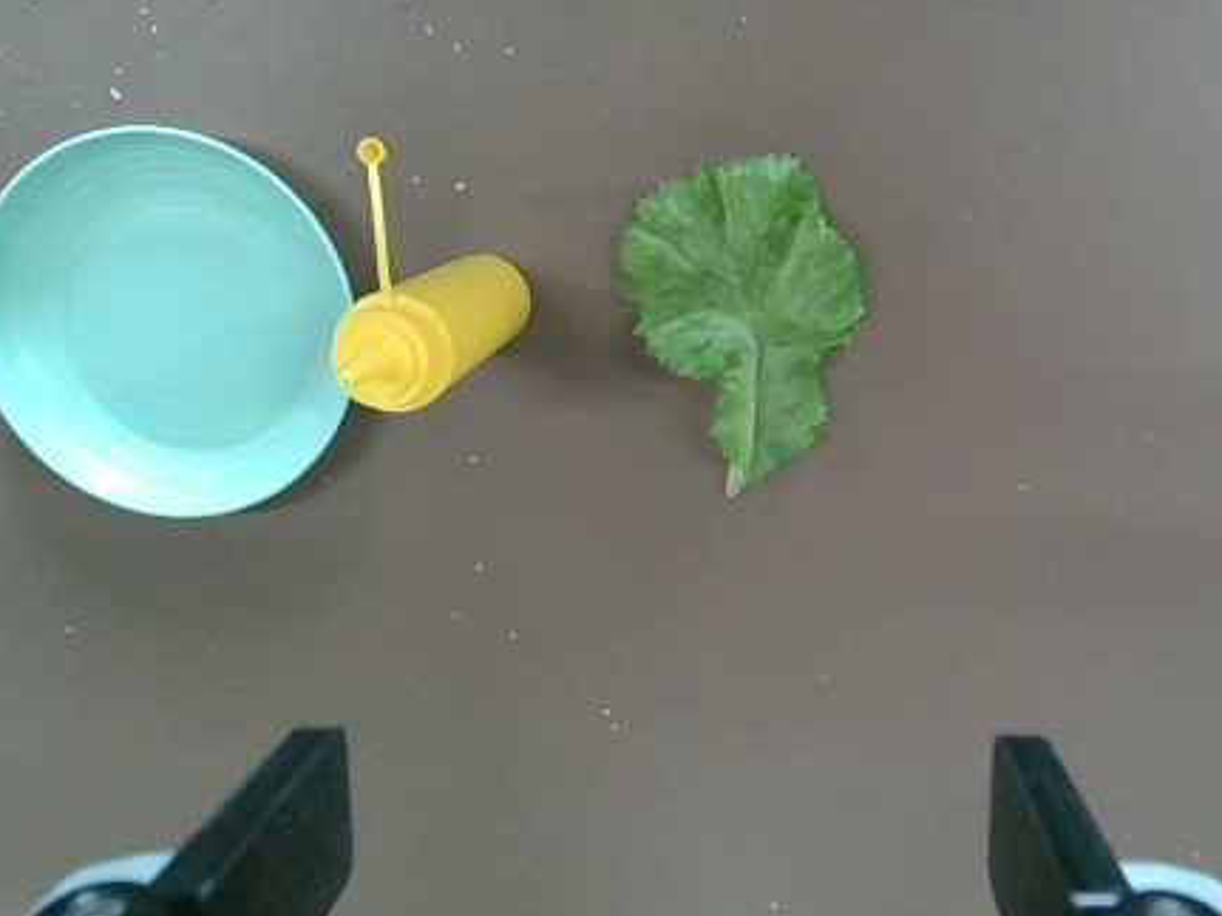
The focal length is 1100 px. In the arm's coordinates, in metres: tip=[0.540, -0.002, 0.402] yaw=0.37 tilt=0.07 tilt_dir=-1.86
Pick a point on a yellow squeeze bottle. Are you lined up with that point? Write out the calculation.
Yellow squeeze bottle: at (415, 336)
Going straight down, the gripper lands at: (755, 350)
Offset right in the picture ≈ -0.124 m
Offset up in the picture ≈ 0.029 m
Picture right, in the arm's axes = (cos(yaw), sin(yaw)) = (cos(0.37), sin(0.37)) = (0.932, 0.362)
Picture up, in the arm's axes = (-sin(yaw), cos(yaw)) = (-0.362, 0.932)
Move = offset right × picture right + offset up × picture up = -0.124 × (0.932, 0.362) + 0.029 × (-0.362, 0.932) = (-0.126, -0.018) m
New position = tip + move = (0.540, -0.002) + (-0.126, -0.018) = (0.414, -0.020) m
Distance to move = √((-0.126)² + (-0.018)²) = 0.127 m
Lined up (within 0.02 m)? 0.127 ≥ 0.02, so no
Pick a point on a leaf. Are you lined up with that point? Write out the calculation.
Leaf: at (735, 273)
Going straight down, the gripper lands at: (755, 350)
Offset right in the picture ≈ -0.010 m
Offset up in the picture ≈ 0.038 m
Picture right, in the arm's axes = (cos(yaw), sin(yaw)) = (cos(0.37), sin(0.37)) = (0.932, 0.362)
Picture up, in the arm's axes = (-sin(yaw), cos(yaw)) = (-0.362, 0.932)
Move = offset right × picture right + offset up × picture up = -0.010 × (0.932, 0.362) + 0.038 × (-0.362, 0.932) = (-0.023, 0.032) m
New position = tip + move = (0.540, -0.002) + (-0.023, 0.032) = (0.517, 0.030) m
Distance to move = √((-0.023)² + 0.032²) = 0.039 m
Lined up (within 0.02 m)? 0.039 ≥ 0.02, so no
